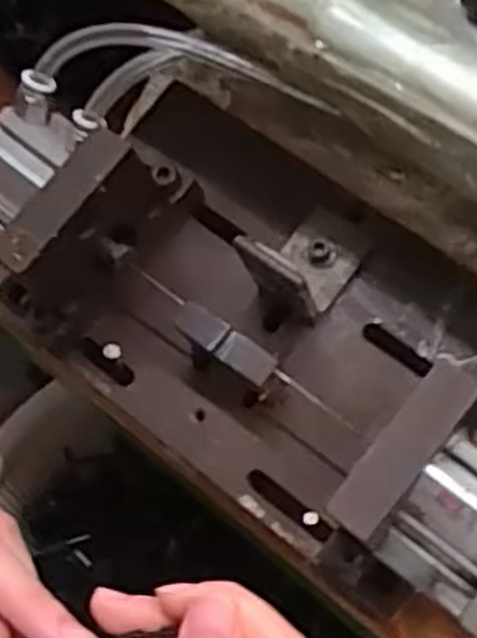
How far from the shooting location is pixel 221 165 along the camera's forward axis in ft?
1.45

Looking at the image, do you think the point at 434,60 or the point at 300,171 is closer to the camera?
the point at 434,60

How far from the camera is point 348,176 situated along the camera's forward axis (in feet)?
1.46

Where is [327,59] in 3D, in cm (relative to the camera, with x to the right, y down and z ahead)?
(3.5, -10.0, 34.8)

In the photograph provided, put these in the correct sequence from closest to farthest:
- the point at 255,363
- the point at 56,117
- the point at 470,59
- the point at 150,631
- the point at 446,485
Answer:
the point at 150,631
the point at 446,485
the point at 470,59
the point at 255,363
the point at 56,117

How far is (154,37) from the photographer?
377 mm

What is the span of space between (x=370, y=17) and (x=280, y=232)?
0.11 metres

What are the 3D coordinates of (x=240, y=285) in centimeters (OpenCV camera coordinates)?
(0.1, -1.5, 41.8)

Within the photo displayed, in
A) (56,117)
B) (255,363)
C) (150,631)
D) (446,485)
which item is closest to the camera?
(150,631)

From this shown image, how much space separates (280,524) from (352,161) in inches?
7.24

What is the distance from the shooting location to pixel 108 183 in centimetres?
37.7

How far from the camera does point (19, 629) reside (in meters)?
0.26

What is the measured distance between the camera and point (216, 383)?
1.324 feet

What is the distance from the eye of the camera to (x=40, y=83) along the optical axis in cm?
39.9

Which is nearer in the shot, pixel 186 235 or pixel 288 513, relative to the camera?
pixel 288 513

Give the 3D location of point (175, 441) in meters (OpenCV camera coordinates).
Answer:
(-0.029, 0.057, 0.404)

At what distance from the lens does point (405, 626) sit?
1.186 ft

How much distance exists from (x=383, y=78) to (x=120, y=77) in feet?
0.38

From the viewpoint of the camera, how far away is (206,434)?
39.7cm

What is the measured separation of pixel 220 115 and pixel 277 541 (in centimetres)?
21.4

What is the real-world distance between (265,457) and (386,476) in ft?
0.30

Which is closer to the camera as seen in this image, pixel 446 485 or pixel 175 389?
pixel 446 485
